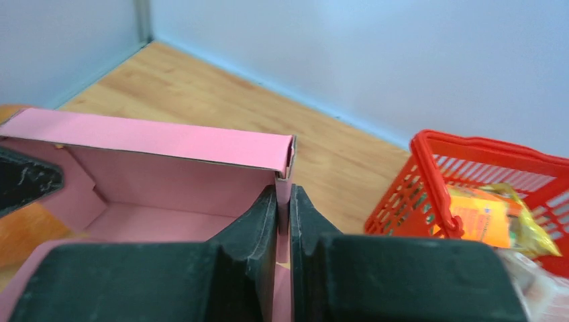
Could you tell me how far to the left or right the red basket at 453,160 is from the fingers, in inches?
right 10.7
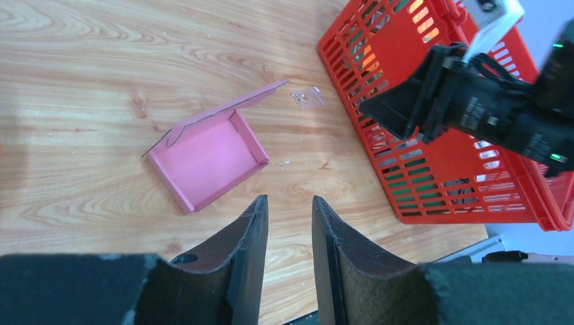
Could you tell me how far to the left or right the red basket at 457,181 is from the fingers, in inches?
right 10.0
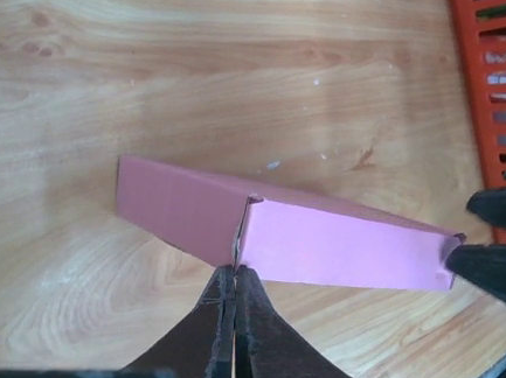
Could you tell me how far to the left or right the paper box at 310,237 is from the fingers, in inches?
right 0.9
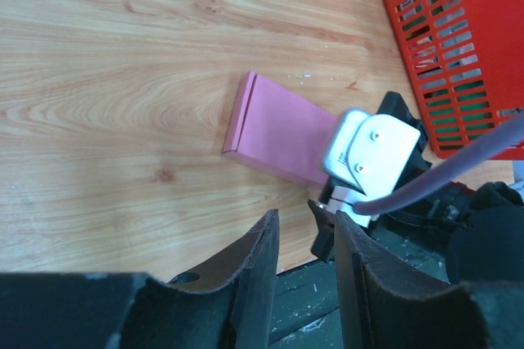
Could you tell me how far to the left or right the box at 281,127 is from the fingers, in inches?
left 1.1
